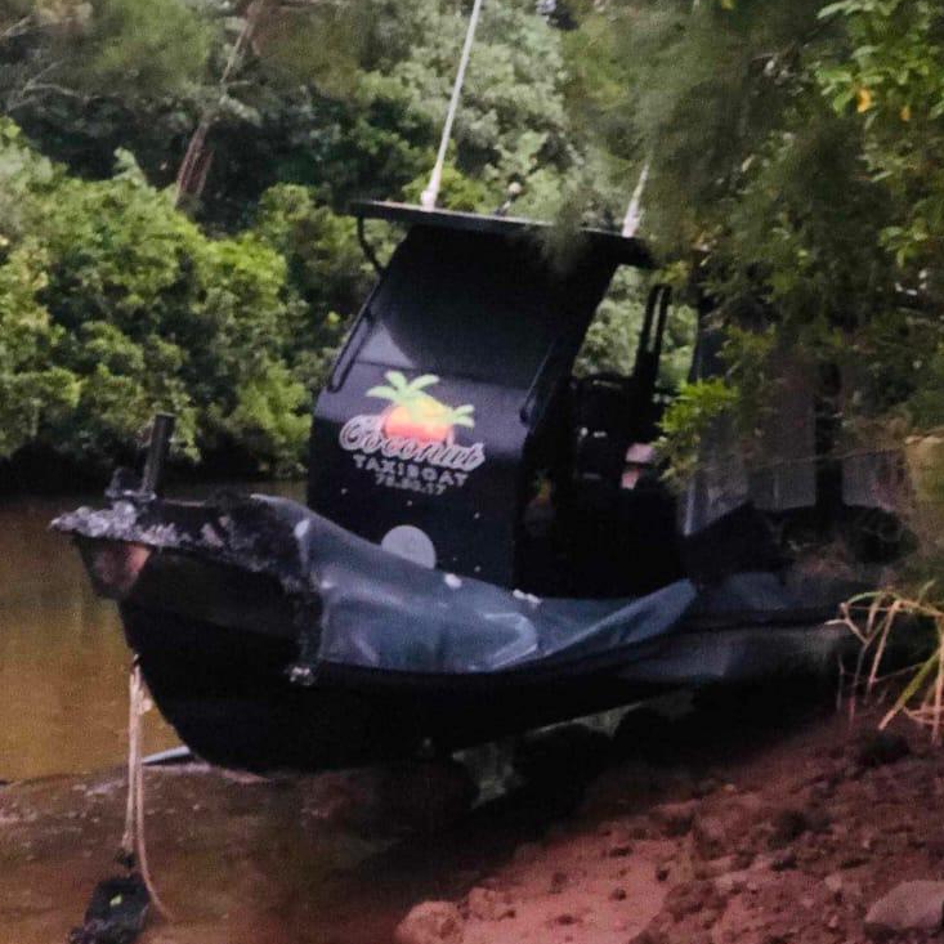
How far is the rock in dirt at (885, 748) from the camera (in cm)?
631.2
